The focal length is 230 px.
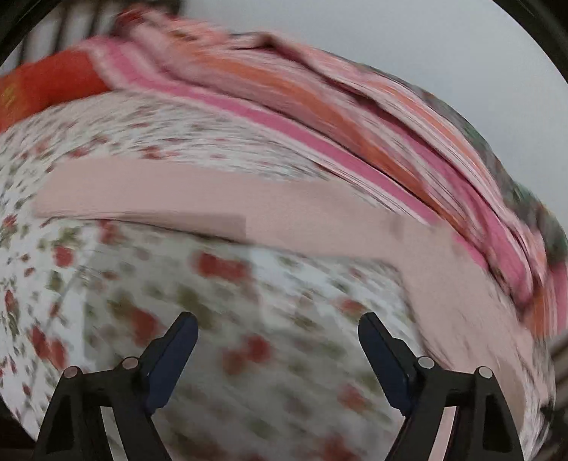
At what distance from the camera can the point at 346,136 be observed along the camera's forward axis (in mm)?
416

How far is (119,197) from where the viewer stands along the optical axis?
14.1cm

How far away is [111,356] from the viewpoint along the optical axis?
0.074 metres

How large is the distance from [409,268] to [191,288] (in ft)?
0.765

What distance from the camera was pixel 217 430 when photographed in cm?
7.1

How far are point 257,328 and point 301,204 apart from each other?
0.146 metres

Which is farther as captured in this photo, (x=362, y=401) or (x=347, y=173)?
(x=347, y=173)

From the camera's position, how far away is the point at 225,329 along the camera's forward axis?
0.111 metres

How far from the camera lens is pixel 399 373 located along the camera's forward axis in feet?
0.206

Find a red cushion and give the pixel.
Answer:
(40, 88)

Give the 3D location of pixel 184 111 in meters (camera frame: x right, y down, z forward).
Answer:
(-0.161, -0.201, 0.324)

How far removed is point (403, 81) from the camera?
43.8cm

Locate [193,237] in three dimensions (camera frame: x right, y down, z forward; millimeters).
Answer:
(-60, 4, 147)

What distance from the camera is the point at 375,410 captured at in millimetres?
104

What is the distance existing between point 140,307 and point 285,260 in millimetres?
103

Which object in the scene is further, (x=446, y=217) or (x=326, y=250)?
(x=446, y=217)

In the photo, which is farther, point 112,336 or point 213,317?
point 213,317

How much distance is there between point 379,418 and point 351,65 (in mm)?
609
